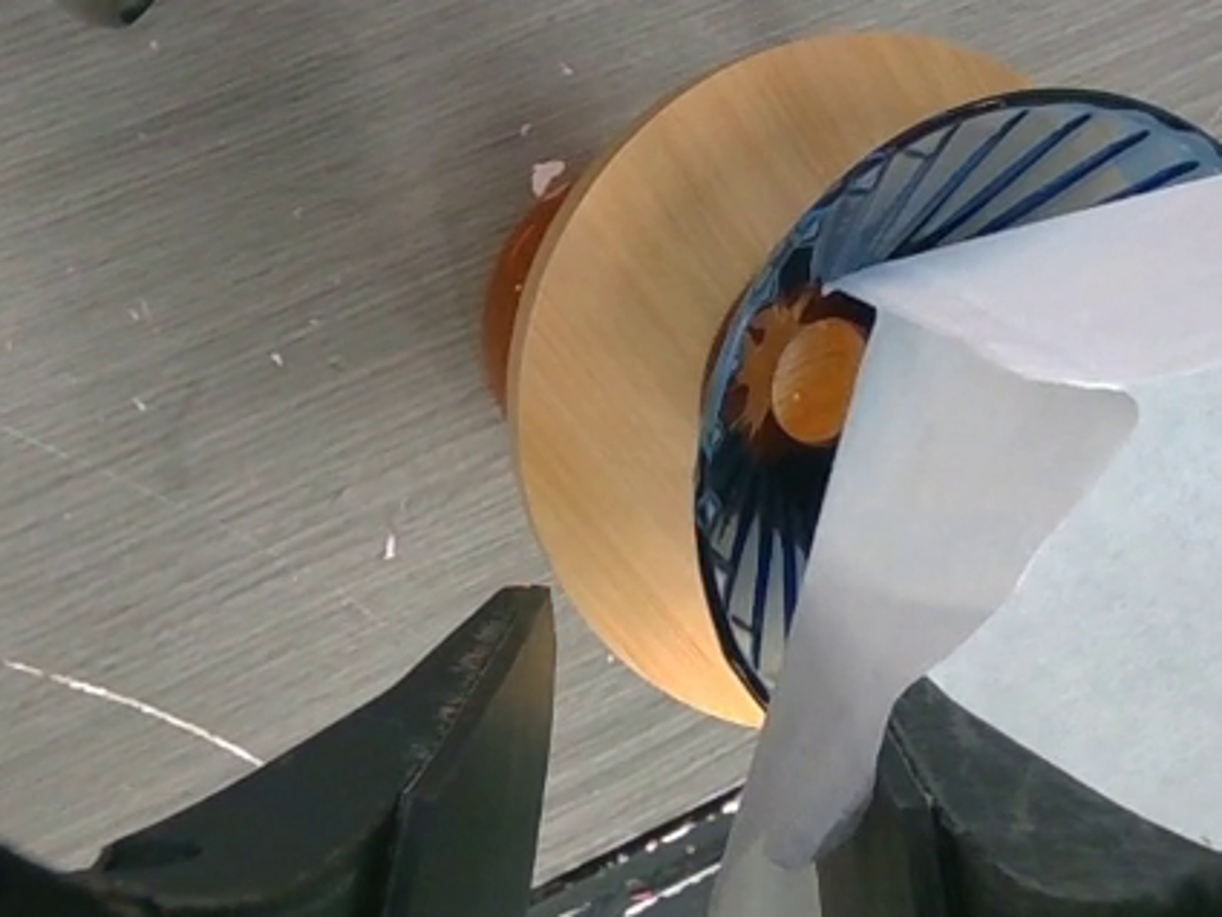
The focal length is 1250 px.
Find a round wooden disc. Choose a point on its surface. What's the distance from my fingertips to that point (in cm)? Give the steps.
Where the fingertips would meet: at (667, 624), depth ≈ 14.9 cm
Round wooden disc: at (684, 206), depth ≈ 19.3 cm
Ahead = object depth - fingertip depth = 19.3 - 14.9 = 4.4 cm
Right of the fingertips ≈ 0.2 cm
Down from the fingertips ≈ -5.9 cm
Distance = sqrt(ahead^2 + right^2 + down^2) = sqrt(4.4^2 + 0.2^2 + (-5.9)^2) = 7.4 cm
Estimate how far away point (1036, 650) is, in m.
0.154
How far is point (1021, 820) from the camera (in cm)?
8.0
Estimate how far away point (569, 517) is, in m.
0.199
